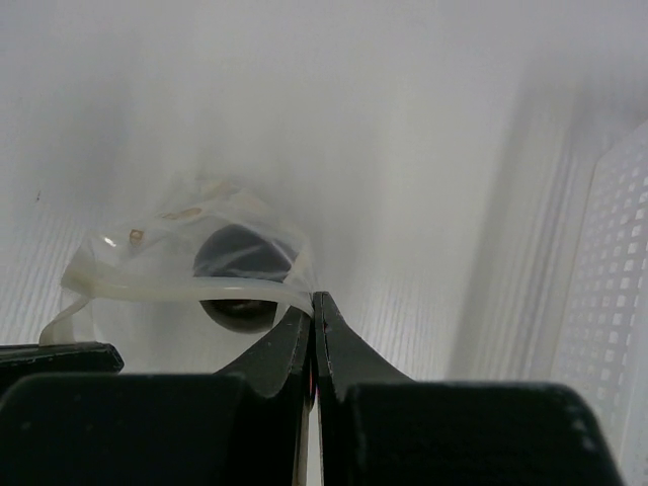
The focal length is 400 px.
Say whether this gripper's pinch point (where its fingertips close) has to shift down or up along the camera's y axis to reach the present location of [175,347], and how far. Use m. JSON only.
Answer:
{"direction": "down", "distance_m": 0.045}

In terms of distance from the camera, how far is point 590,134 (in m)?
0.31

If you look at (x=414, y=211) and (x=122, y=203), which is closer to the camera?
(x=122, y=203)

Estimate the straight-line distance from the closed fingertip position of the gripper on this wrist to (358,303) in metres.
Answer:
0.13

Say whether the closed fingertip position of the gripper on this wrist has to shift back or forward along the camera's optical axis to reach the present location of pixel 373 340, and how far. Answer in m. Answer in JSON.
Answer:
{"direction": "forward", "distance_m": 0.125}

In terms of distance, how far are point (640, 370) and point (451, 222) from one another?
141mm

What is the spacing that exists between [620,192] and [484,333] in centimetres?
12.7

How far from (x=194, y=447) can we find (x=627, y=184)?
0.30 metres

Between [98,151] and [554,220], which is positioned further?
[554,220]

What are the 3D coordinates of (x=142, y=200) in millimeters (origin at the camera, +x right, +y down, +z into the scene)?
(-119, -30, 259)

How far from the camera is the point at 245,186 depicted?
270 millimetres

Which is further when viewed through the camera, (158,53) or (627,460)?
(158,53)

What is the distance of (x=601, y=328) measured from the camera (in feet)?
0.75

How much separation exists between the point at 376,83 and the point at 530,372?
9.44 inches

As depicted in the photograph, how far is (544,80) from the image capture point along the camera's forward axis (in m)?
0.31

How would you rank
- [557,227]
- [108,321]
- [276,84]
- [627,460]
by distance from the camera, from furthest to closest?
[557,227]
[276,84]
[108,321]
[627,460]

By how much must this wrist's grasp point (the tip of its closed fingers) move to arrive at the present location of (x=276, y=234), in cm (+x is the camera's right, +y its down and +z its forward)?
(-2.8, -2.8, 11.6)

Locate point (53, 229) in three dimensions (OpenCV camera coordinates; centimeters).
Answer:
(-17.2, -1.1, 25.0)

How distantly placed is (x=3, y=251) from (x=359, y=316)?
0.758 feet

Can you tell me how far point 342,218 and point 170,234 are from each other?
4.49 inches

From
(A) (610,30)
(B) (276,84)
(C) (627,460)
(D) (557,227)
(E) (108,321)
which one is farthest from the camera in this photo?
(A) (610,30)

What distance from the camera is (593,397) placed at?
0.22 meters

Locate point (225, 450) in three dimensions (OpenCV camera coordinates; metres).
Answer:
(-0.008, 0.016, 0.030)

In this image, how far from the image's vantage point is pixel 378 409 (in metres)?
0.03

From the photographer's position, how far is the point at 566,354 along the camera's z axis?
26.7 cm

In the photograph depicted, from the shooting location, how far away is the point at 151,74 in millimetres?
267

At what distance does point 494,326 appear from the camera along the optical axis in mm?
287
